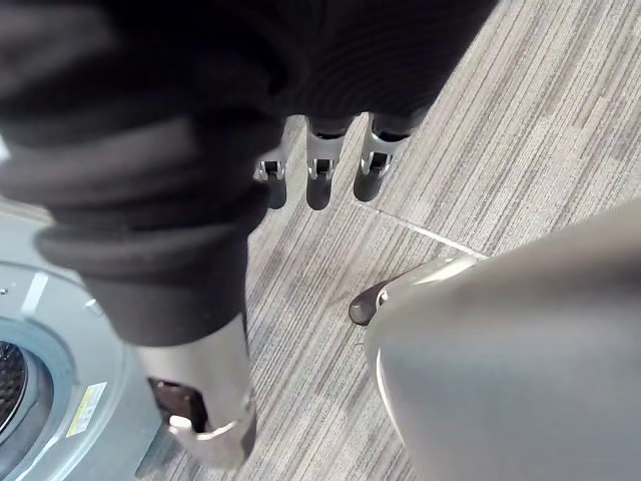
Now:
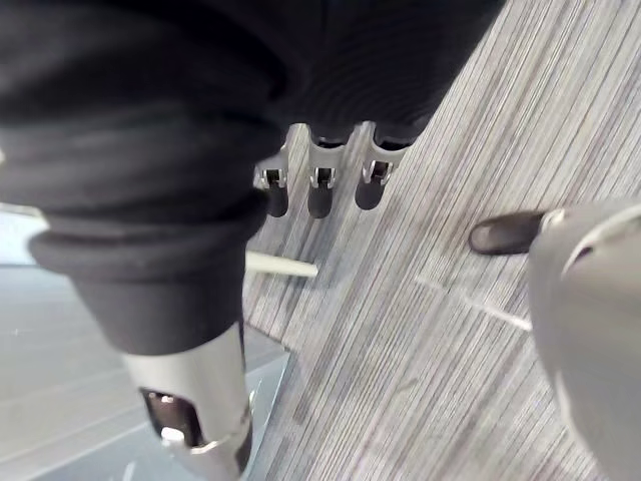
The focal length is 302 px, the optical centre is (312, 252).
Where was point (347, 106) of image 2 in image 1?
on the gripper
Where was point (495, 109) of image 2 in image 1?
hidden
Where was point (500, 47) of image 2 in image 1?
hidden
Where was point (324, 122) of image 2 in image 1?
on the gripper
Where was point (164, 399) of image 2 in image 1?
on the gripper
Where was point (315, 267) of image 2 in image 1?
hidden
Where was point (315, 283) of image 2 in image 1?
hidden
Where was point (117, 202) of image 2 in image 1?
on the gripper
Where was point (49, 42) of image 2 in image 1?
on the gripper
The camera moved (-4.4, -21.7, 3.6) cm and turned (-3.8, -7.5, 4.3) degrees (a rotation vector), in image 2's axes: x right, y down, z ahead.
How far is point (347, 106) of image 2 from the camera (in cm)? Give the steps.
In image 1: it moves with the camera, so can't triangulate
Depth ≈ 8.0 cm
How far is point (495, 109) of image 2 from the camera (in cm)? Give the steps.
In image 1: hidden, so can't triangulate
Depth ≈ 53.0 cm
